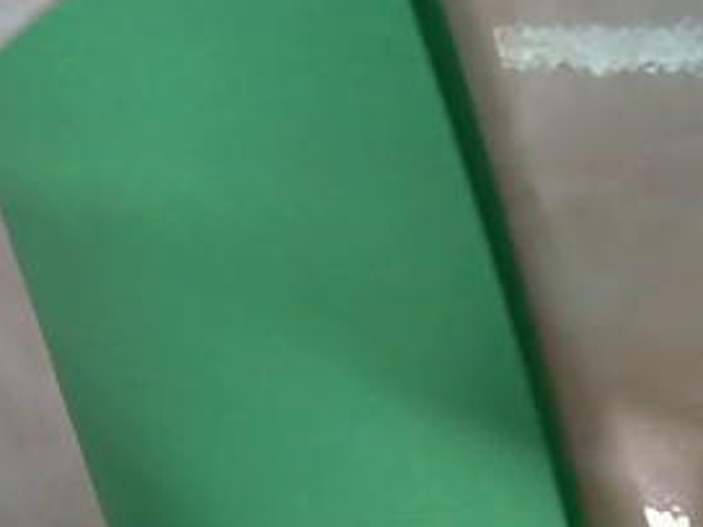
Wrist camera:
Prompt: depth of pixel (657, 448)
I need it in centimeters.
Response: 9.9 centimeters

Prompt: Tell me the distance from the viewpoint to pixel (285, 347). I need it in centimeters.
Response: 13.2 centimeters

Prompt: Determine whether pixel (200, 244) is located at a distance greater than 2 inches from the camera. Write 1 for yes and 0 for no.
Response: 1

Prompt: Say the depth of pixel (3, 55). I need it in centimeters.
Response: 16.2 centimeters

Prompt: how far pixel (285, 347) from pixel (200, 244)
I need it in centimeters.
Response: 1.9 centimeters

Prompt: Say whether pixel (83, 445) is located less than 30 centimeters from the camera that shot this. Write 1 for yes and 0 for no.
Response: 1

